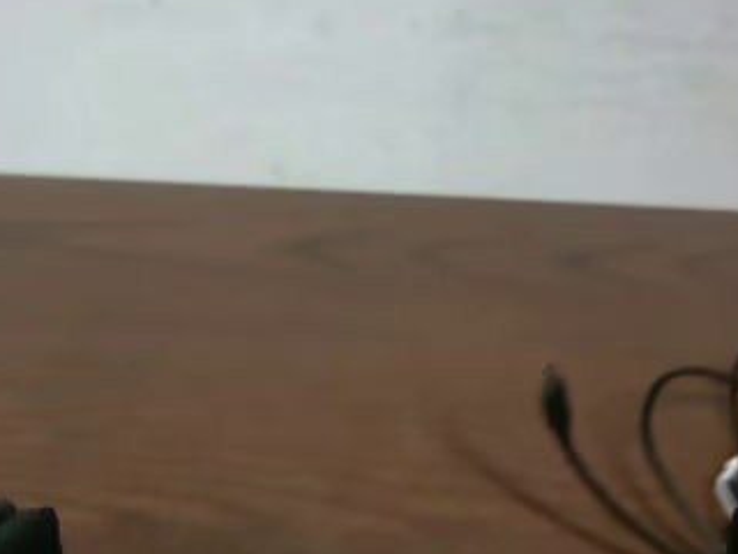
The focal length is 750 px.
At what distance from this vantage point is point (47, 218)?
22.13 inches

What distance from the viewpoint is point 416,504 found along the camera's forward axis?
1.140 ft

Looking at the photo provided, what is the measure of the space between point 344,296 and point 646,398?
0.645 ft

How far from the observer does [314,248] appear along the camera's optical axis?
545 mm

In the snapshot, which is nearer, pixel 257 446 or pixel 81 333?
pixel 257 446

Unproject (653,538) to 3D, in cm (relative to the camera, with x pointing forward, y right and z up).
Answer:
(33.5, 13.0, -11.9)

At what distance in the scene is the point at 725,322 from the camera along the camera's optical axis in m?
0.49

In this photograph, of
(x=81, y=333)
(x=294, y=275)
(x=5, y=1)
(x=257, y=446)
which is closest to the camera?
(x=257, y=446)

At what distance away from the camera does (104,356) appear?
428 millimetres

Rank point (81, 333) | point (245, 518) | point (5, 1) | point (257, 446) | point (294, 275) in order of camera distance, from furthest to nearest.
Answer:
point (5, 1), point (294, 275), point (81, 333), point (257, 446), point (245, 518)

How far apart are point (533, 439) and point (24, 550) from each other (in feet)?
1.08

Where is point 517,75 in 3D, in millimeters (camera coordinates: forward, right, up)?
(584, 117, 158)

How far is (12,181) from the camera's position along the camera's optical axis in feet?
2.01

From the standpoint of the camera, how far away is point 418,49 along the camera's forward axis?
57.3 centimetres

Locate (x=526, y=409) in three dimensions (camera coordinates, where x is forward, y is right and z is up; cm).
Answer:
(40.7, 8.7, -7.3)

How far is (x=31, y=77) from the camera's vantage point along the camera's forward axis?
0.58 metres

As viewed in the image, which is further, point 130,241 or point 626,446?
point 130,241

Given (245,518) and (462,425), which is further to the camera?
(462,425)

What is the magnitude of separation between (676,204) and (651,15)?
0.551ft

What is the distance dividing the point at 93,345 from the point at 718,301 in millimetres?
412

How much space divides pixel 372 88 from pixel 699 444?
1.159ft

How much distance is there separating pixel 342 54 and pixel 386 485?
13.69 inches

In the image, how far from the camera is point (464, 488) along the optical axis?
357 mm
